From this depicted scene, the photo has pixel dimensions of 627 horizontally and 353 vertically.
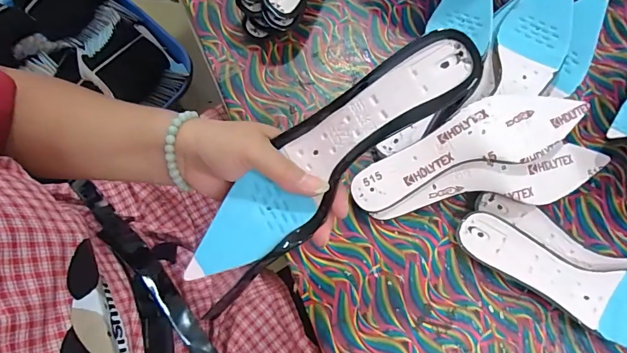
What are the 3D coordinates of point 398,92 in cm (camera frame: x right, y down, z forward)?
(6.2, -6.1, 29.1)

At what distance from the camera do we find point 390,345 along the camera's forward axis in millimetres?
403

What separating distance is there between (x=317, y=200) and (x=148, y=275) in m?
0.239

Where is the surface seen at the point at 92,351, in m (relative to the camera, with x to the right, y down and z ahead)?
(-0.155, 0.122, 0.281)

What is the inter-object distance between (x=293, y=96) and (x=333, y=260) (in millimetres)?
202

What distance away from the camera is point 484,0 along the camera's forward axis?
45.6cm

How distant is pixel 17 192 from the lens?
288 mm

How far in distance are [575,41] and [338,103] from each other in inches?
12.80

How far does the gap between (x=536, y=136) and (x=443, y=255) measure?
154 mm

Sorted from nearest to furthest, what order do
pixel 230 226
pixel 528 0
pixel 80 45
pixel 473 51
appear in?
pixel 473 51 → pixel 230 226 → pixel 528 0 → pixel 80 45

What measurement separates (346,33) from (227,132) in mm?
272

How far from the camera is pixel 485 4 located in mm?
457

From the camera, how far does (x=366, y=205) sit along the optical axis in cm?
42.8

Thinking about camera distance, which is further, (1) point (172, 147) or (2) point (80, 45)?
(2) point (80, 45)

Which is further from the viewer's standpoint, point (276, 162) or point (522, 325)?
point (522, 325)

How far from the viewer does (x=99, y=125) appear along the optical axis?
0.336 meters

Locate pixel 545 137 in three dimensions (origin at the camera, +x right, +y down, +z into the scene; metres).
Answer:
(0.235, -0.040, 0.407)

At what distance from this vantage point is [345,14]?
522 millimetres

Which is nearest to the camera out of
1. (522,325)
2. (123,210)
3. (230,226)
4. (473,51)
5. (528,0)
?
(473,51)

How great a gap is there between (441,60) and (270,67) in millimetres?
260

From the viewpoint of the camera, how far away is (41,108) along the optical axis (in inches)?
13.52

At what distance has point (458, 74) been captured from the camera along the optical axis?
0.932 feet

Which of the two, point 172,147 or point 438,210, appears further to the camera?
point 438,210
